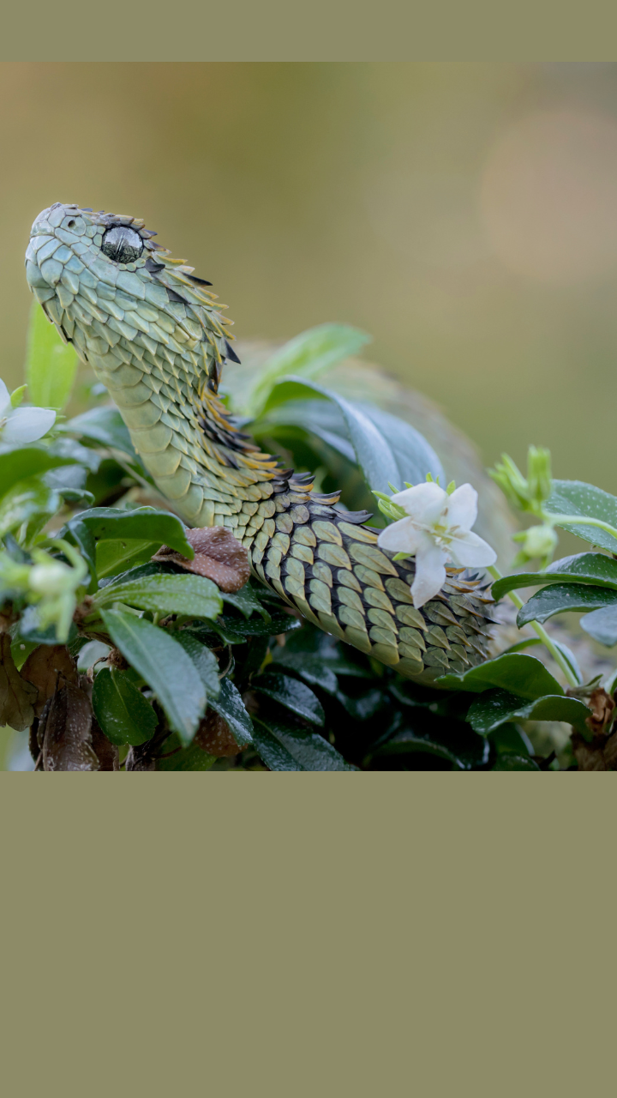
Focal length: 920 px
1. Report the depth value at the white flower at pixel <436, 535>. (in meters) No need to be exact.
0.16 metres
2. quick check: the spot at pixel <551, 589> or the spot at pixel <26, 461> closer to cam?
the spot at pixel <26, 461>
3. The plant stem at pixel <542, 632> — depth? (in meters) No need to be exact.
0.17 metres
4. If I'm looking through this camera, how far away is the spot at pixel <323, 545>? (in meters) No need to be exact.
0.18 metres
5. Check: the spot at pixel <283, 550> nearer than 0.11 metres to camera? True or false?
false
6. Let me check the distance from the white flower at pixel <436, 535> to the plant stem at pixel <542, 632>. (in meters) No need to be exact.
0.03 metres
7. Find the distance between the spot at pixel <323, 545> and the spot at pixel <26, 461>. (in meters) No need to be exact.
0.06 metres
